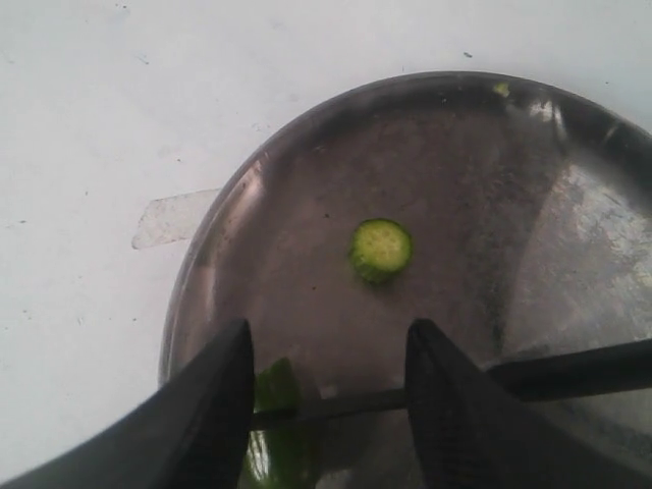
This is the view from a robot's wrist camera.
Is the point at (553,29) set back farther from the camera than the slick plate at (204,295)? yes
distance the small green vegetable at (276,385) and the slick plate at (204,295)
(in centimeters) 4.3 cm
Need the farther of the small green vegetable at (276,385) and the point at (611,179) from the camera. the point at (611,179)
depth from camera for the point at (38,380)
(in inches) 7.1 in
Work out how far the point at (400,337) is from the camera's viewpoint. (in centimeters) 20.0 cm
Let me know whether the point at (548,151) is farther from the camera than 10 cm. yes
